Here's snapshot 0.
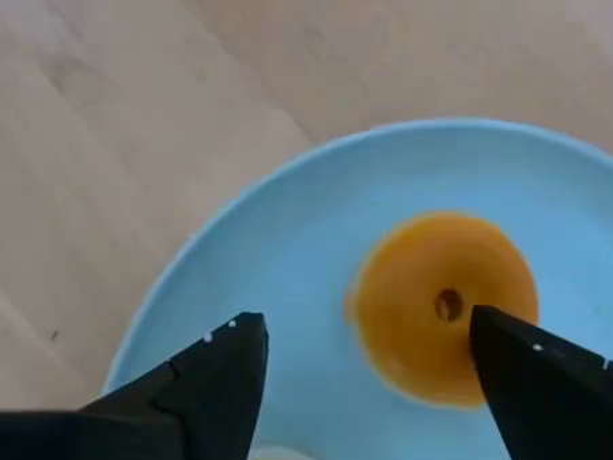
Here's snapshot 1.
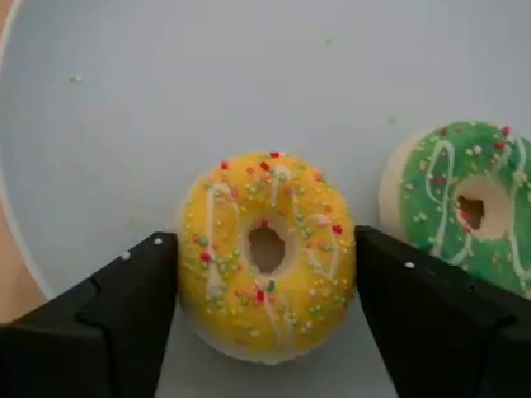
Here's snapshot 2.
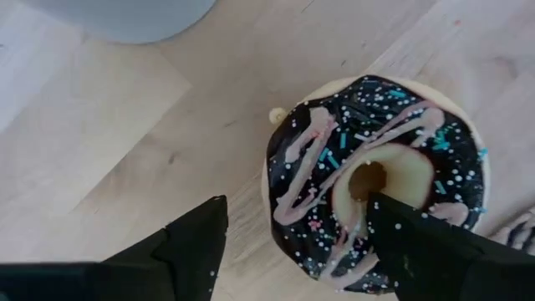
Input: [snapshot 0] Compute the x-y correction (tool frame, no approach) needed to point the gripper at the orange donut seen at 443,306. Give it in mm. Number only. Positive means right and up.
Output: [19, 3]
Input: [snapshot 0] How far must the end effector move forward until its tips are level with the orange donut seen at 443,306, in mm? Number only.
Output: 5
